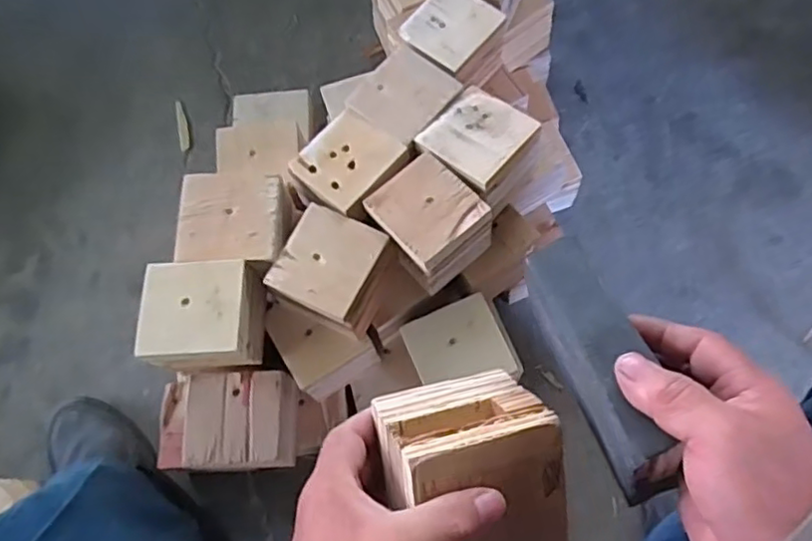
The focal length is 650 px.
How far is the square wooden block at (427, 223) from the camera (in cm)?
65.4
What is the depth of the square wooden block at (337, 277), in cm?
64.4
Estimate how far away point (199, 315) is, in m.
0.59
